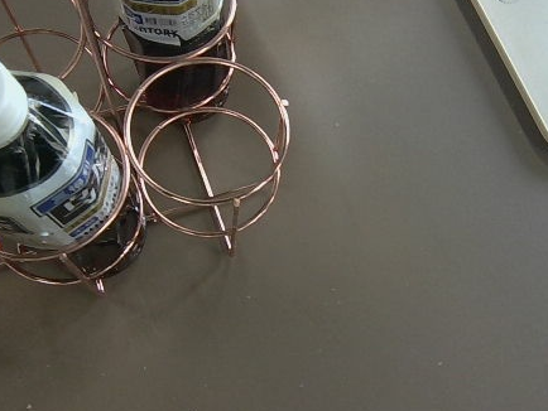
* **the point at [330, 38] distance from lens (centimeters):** 47.4
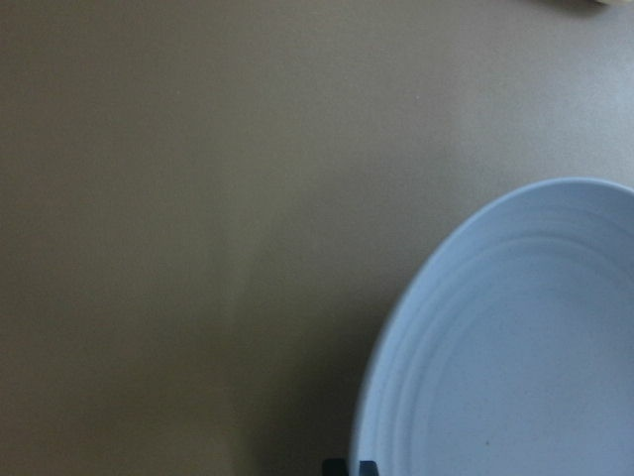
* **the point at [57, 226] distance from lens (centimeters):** 16.4
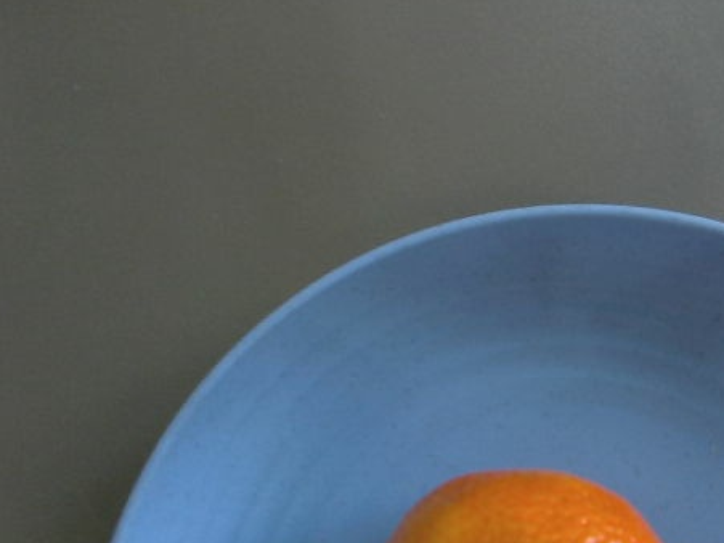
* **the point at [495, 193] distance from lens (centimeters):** 20.4
